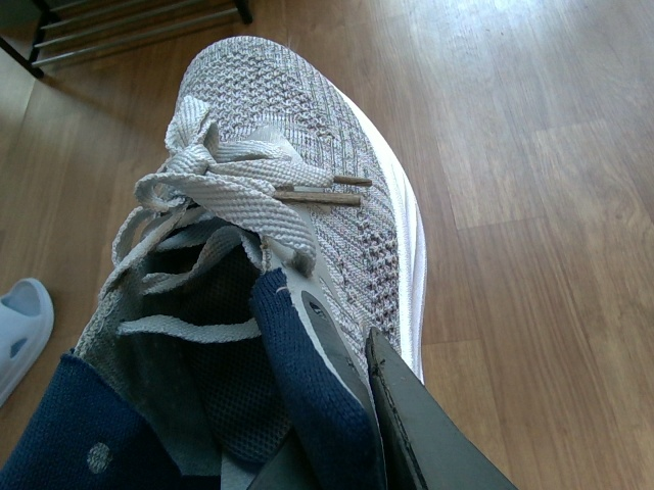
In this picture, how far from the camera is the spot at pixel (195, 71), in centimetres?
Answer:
approx. 18.7 centimetres
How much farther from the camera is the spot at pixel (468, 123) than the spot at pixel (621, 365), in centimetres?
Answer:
approx. 15.5 centimetres
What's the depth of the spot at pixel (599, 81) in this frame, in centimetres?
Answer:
approx. 59.3 centimetres
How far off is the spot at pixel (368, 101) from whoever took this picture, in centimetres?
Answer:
approx. 66.4 centimetres
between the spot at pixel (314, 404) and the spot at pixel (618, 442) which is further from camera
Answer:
the spot at pixel (618, 442)
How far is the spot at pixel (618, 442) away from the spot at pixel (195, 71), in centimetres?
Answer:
approx. 53.1 centimetres
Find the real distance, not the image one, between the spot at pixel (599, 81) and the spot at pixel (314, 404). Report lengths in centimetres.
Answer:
approx. 71.8 centimetres
